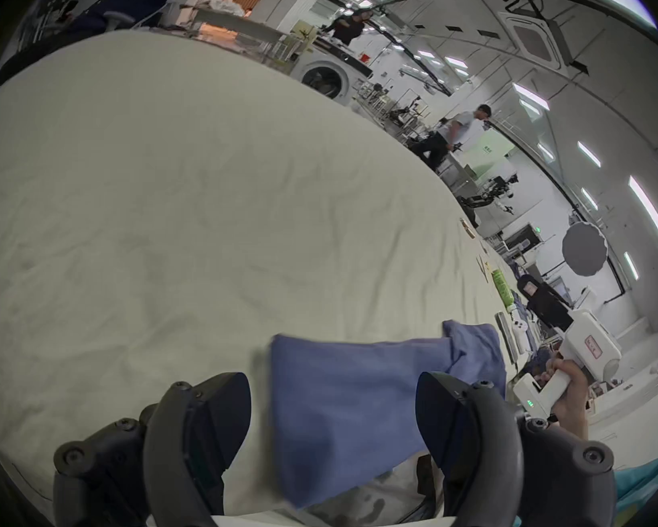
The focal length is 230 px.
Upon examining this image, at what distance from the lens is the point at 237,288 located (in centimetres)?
17.8

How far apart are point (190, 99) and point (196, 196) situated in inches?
9.94

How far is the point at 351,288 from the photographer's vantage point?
258 mm

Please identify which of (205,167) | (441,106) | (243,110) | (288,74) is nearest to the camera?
(205,167)

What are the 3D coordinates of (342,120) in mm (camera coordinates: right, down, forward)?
(42, -484, 675)

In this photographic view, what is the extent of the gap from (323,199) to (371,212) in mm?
107

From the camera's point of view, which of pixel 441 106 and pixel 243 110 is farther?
pixel 441 106

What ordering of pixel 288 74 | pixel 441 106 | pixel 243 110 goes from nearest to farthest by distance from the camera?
pixel 243 110, pixel 288 74, pixel 441 106

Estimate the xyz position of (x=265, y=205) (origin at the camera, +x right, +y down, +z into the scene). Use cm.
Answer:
(-7.3, -6.7, 24.9)

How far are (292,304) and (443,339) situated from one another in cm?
23.0

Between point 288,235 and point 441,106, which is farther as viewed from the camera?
point 441,106

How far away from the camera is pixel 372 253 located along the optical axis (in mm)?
322

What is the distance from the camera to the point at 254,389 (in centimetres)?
14.3

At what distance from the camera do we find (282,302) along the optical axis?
197 mm

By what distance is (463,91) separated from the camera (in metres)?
4.83

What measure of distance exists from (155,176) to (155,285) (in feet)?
0.40

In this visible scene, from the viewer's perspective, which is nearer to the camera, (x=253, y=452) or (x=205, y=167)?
(x=253, y=452)

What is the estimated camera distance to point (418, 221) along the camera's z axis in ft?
1.68

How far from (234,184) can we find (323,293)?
0.16 m

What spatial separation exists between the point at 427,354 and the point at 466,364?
0.10 meters

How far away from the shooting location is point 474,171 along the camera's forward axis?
4.44 metres

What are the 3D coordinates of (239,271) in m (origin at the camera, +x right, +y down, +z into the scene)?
(-0.078, 0.007, 0.187)

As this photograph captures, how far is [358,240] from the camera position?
1.046ft
